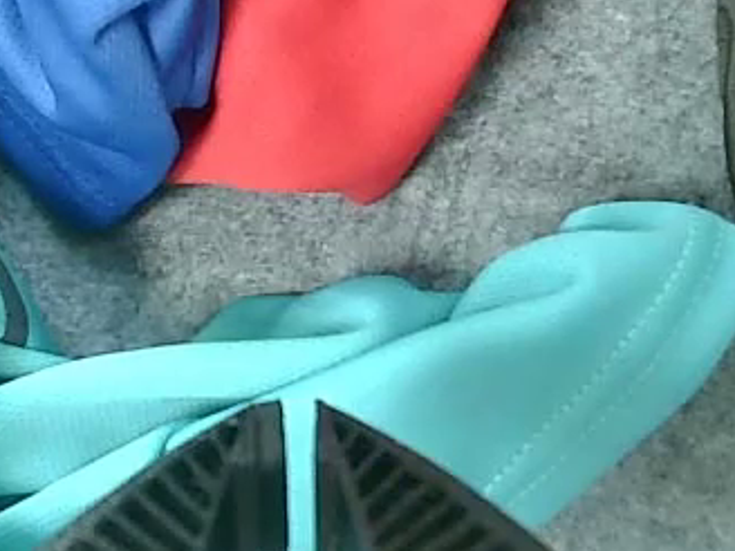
From the surface at column 601, row 99, how far is the surface at column 523, row 164? Measure in mm. -> Straight-line distance, the surface at column 601, row 99 to the surface at column 523, row 164: 21 mm.
How far into the scene is the teal shirt at column 527, row 370, counting from the camera? Measure in mm. -> Along the camera's viewing axis, the teal shirt at column 527, row 370 is 171 mm out.
Which is closer: the surface at column 507, row 484, the surface at column 601, row 99? -> Of the surface at column 507, row 484 and the surface at column 601, row 99, the shallower in depth is the surface at column 507, row 484.
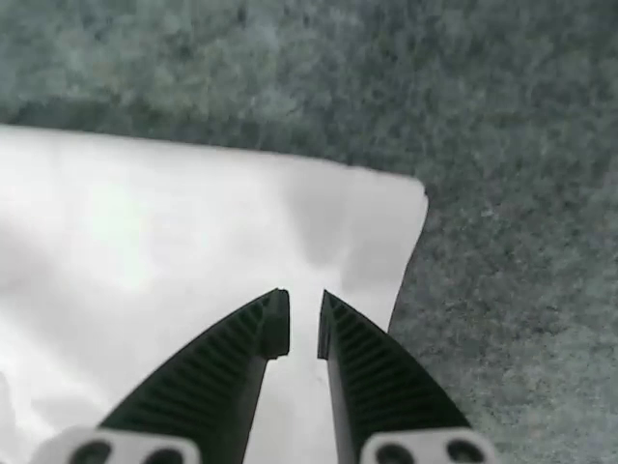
From the white shirt at column 146, row 243, how far is the surface at column 91, row 209? Measure in mm. -> Straight-line distance, the white shirt at column 146, row 243 to the surface at column 91, row 209: 20 mm.
How far into the scene is the white shirt at column 146, row 243, counting from the camera? Measure in mm. -> Along the camera's viewing axis, the white shirt at column 146, row 243 is 149 mm out.
Which is closer: the surface at column 580, row 391, the surface at column 117, row 169? -> Of the surface at column 580, row 391 and the surface at column 117, row 169, the shallower in depth is the surface at column 117, row 169.
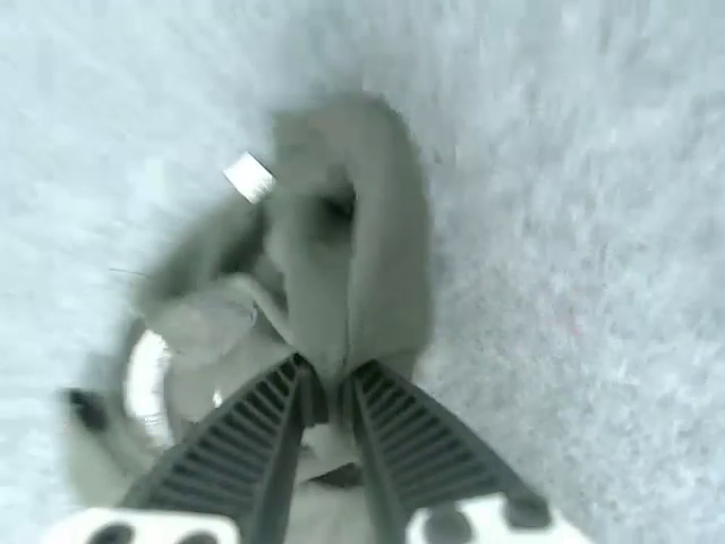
From the surface at column 523, row 22, how far is the surface at column 692, row 18? Measure in mm. -> Straight-line distance, the surface at column 523, row 22 to the surface at column 692, row 18: 62 mm.
How far into the scene is the surface at column 535, row 69, counting from the camera? Measure in mm. -> Along the camera's viewing axis, the surface at column 535, row 69 is 203 mm out.
